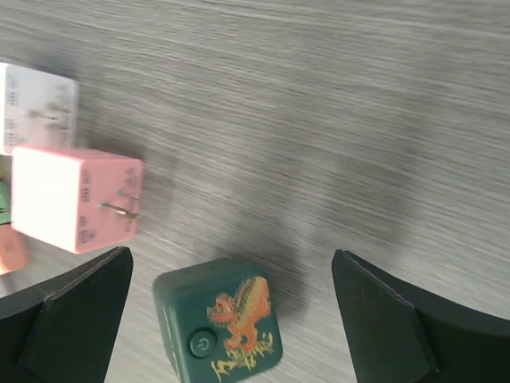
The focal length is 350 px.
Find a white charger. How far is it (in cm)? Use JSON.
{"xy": [6, 106], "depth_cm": 22.7}
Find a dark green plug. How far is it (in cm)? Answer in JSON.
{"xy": [214, 307], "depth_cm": 17.5}
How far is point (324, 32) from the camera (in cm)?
19.2
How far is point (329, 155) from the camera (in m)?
0.201
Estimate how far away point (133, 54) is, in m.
0.246
